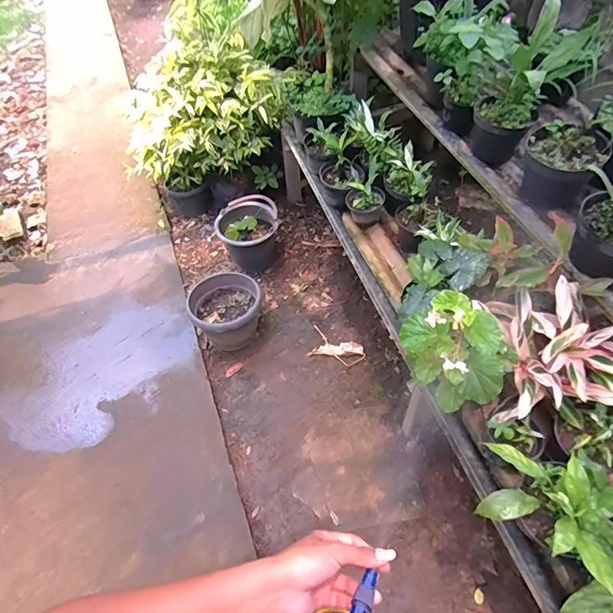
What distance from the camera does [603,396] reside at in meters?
0.896

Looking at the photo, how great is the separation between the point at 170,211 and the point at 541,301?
1908 mm

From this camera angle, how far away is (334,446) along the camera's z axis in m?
1.497

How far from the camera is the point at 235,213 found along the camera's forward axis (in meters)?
1.980

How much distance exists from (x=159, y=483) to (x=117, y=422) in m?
0.306

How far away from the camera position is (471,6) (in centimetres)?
127.4

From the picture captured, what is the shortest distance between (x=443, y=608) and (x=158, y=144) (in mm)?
2062

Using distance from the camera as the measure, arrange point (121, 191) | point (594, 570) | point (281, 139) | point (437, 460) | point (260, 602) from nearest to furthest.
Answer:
point (260, 602) < point (594, 570) < point (437, 460) < point (281, 139) < point (121, 191)

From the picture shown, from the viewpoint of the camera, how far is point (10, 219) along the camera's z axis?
2329mm

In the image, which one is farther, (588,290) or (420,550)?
(420,550)

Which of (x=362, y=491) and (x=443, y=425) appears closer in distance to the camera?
(x=443, y=425)

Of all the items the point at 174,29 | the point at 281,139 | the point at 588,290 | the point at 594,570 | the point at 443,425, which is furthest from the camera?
the point at 281,139

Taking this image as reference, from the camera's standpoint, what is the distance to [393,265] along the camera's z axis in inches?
56.80

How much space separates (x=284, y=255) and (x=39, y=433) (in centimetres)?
127.3

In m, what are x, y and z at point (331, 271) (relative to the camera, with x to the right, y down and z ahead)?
(0.123, -0.175, 2.060)

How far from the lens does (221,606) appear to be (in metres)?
0.372

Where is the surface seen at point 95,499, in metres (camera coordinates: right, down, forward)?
(-0.716, 0.657, 1.418)

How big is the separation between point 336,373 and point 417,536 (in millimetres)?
629

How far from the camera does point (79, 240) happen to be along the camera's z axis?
2.223 metres

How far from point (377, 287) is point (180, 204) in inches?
55.80

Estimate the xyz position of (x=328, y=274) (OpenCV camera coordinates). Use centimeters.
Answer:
(10.6, -15.5, 204.6)

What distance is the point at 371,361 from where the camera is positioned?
171.0 cm

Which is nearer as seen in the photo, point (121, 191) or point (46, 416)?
point (46, 416)
